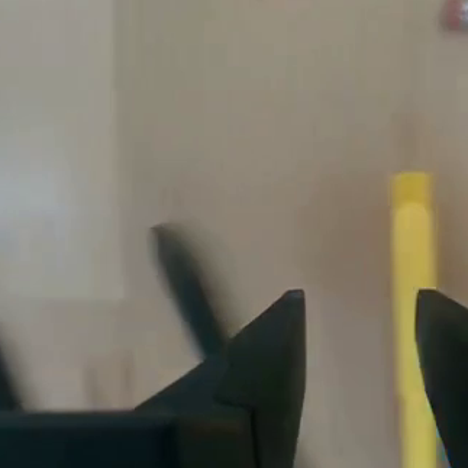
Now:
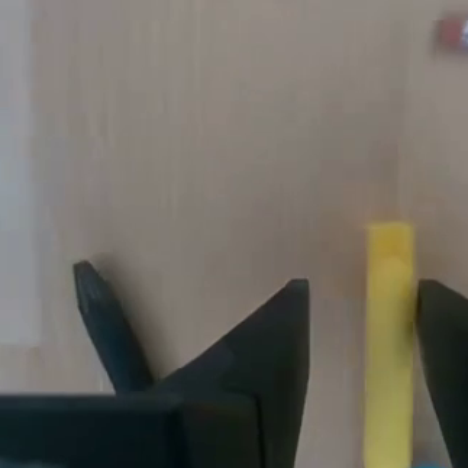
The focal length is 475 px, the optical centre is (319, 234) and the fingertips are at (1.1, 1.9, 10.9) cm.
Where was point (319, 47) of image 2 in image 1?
[346, 36]
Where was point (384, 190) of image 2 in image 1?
[403, 149]
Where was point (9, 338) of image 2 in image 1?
[103, 296]
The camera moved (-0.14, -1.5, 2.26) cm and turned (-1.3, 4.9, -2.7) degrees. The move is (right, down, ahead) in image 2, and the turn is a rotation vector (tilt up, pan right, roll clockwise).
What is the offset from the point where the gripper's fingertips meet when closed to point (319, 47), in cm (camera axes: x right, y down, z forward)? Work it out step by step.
Match in image 1: (346, 36)
Lens distortion: small
Corrected for the turn = (346, 36) rotated by (1.3, -4.9, 2.7) degrees = (315, 24)
Shift in y = 24 - 47 = -23 px
Pixels from centre = 24 - 234 = -210 px
Depth = (focal length * move down - pixels from centre * move ahead) / shift = (475 * (-1.5) - (-210) * 2.26) / (-23) = (-712.5 - (-474.6)) / (-23) = -237.9 / (-23) = 10.3 cm
Right of the camera = (x - centre x) * depth / focal length = (319 - 319) * 10.3 / 475 = 0.0 cm
Down from the camera = (y - centre y) * depth / focal length = (47 - 234) * 10.3 / 475 = -4.1 cm
Offset = (right, down, depth) - fingertips = (0.0, -4.1, 10.3) - (1.1, 1.9, 10.9) = (-1.1, -6.0, -0.6) cm
Would closing now pinch that exact spot? no
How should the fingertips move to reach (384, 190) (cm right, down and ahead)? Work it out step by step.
Match in image 1: (403, 149)
Lens distortion: small
Corrected for the turn = (403, 149) rotated by (1.3, -4.9, 2.7) degrees = (366, 142)
Shift in y = 142 - 190 = -48 px
Pixels from centre = 142 - 234 = -92 px
Depth = (focal length * move down - pixels from centre * move ahead) / shift = (475 * (-1.5) - (-92) * 2.26) / (-48) = (-712.5 - (-207.92)) / (-48) = -504.58 / (-48) = 10.5 cm
Right of the camera = (x - centre x) * depth / focal length = (384 - 319) * 10.5 / 475 = 1.4 cm
Down from the camera = (y - centre y) * depth / focal length = (190 - 234) * 10.5 / 475 = -1.0 cm
Offset = (right, down, depth) - fingertips = (1.4, -1.0, 10.5) - (1.1, 1.9, 10.9) = (0.3, -2.9, -0.4) cm
Would closing now pinch that exact spot? no
